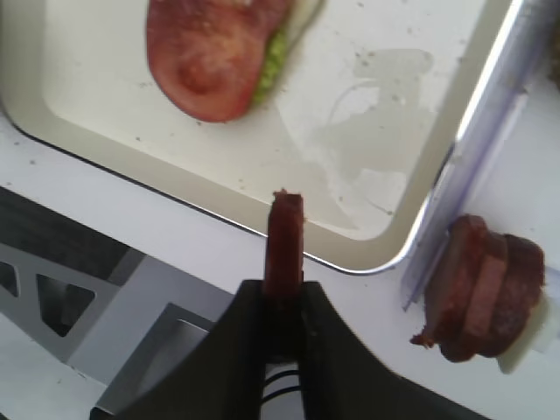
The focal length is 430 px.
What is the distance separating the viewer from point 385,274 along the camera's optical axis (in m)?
0.26

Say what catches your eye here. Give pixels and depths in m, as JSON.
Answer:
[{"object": "meat patty", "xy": [286, 245], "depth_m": 0.110}, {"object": "tray", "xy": [105, 141], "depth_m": 0.272}]

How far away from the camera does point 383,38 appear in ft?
0.71

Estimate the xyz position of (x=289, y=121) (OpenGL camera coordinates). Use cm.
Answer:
(0.4, 4.3, -24.1)

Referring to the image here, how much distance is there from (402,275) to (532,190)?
0.08 metres

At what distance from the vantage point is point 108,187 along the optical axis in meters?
0.29

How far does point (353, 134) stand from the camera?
0.23 metres

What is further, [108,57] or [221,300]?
[221,300]

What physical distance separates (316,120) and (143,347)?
0.31 m

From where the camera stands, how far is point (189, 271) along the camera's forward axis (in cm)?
29.1

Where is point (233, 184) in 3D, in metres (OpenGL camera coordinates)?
(-0.030, 0.008, -0.262)

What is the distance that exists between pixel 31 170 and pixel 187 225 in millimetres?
121

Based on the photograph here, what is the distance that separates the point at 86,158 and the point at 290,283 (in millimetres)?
194

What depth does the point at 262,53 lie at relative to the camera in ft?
0.68

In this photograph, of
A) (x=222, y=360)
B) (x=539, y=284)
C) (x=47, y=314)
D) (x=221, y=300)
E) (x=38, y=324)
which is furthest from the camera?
(x=221, y=300)

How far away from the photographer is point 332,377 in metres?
0.07

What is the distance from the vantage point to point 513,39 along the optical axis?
8.03 inches

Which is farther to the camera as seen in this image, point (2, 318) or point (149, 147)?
point (2, 318)
